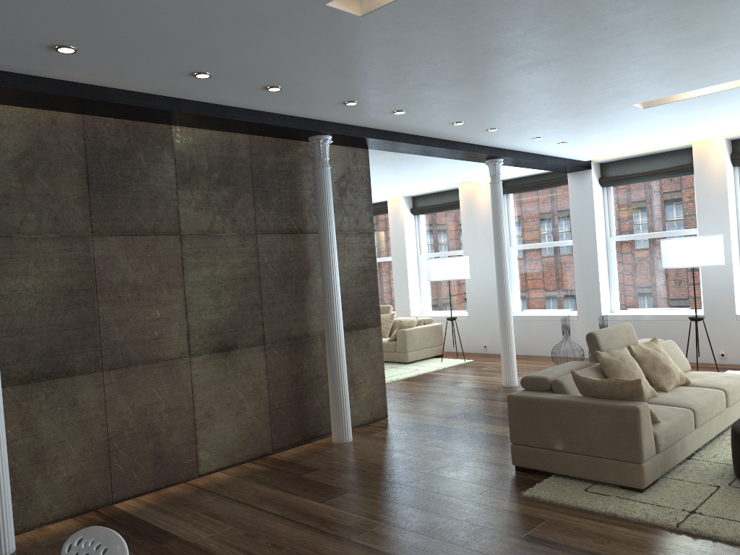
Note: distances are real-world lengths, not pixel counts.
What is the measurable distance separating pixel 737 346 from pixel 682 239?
191cm

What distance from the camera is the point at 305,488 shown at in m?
4.81

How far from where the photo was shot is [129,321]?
492 cm

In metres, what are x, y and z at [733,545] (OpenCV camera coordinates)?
(1.92, 1.42, 3.39)

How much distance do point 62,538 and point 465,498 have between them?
2.67 meters

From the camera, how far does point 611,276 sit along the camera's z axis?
992cm

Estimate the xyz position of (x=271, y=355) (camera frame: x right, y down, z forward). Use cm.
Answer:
(-90, 72, 585)

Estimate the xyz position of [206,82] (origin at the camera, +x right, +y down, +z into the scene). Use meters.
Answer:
(-1.15, -1.37, 4.50)

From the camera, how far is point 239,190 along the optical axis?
5684 mm

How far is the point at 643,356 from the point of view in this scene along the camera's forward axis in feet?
18.3

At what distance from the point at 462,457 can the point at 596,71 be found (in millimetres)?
3246

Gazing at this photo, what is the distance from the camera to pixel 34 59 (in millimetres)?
3820

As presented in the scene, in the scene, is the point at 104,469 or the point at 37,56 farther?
the point at 104,469

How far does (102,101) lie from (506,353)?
18.4 ft

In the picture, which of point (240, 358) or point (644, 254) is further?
point (644, 254)

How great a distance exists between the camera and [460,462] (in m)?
5.18

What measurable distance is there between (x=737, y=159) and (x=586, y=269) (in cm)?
251

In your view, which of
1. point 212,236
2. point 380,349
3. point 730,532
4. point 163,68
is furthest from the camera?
point 380,349

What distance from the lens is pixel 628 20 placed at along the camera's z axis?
12.8ft

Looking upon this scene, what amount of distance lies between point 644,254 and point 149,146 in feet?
24.2

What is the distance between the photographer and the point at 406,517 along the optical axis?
13.5ft

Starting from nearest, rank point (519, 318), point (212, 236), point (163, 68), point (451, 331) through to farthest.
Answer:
point (163, 68) < point (212, 236) < point (519, 318) < point (451, 331)

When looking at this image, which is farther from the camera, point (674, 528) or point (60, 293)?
point (60, 293)
